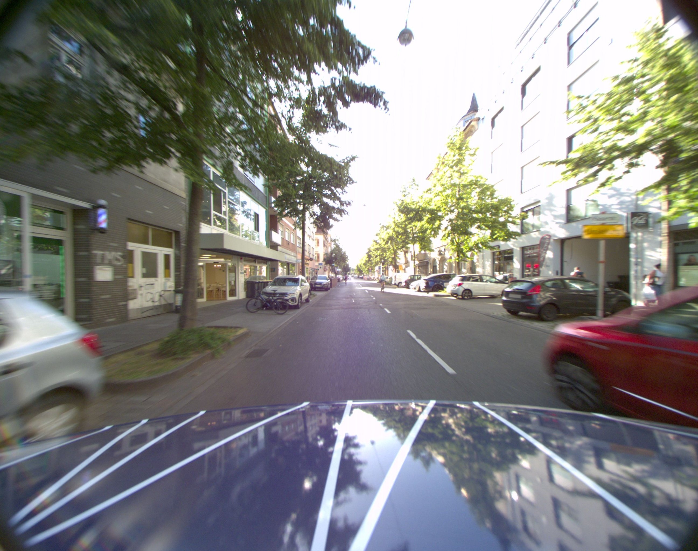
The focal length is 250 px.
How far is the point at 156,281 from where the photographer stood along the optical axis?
947 centimetres

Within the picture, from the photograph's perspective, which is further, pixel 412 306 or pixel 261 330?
pixel 412 306

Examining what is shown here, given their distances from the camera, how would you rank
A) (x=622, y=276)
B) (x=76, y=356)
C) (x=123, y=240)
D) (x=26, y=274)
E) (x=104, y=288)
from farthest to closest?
1. (x=622, y=276)
2. (x=123, y=240)
3. (x=104, y=288)
4. (x=26, y=274)
5. (x=76, y=356)

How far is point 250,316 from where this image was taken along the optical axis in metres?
9.67

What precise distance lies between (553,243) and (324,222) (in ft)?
48.2

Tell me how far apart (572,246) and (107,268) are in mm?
21947

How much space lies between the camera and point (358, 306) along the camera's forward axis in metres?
12.8

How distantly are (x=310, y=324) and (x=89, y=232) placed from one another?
6313 millimetres

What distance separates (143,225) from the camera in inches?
307

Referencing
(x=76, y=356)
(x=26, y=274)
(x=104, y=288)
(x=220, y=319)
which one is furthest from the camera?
(x=220, y=319)

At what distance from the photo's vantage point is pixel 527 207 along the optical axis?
17.4 m

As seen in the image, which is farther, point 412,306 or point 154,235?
point 412,306

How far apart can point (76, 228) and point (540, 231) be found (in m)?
21.9

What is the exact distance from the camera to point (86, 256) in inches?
240

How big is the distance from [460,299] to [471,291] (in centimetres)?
109

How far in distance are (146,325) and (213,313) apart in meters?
2.53

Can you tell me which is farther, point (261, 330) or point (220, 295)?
point (220, 295)

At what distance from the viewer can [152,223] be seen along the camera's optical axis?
814 cm

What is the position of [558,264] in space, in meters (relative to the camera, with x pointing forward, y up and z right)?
(15.12, 0.85, 12.85)

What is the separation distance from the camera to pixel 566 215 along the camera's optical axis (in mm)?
14232

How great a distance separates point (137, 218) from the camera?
7.56m

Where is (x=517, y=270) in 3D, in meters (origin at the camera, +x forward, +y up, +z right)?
(18.46, 0.60, 12.59)

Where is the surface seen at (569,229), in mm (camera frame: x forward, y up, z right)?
(14004, 2760, 12531)
